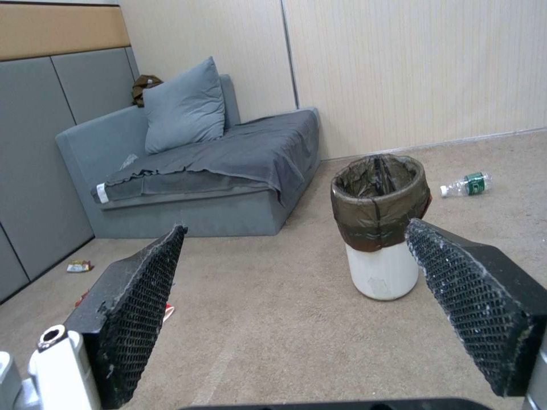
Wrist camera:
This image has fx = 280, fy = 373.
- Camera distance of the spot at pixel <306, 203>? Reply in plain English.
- The camera sees the spot at pixel <306, 203> at a depth of 1468 millimetres.
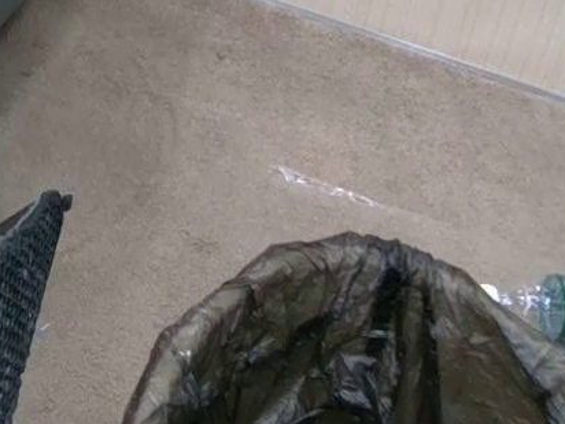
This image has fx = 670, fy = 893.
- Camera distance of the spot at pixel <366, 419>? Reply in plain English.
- The camera sees the spot at pixel <366, 419> at a depth of 402 millimetres.
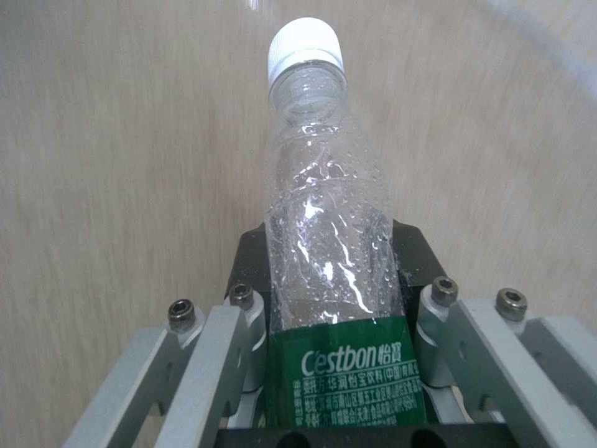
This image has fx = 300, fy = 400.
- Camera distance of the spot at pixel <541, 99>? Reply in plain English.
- The camera sees the spot at pixel <541, 99> at a depth of 361 millimetres.
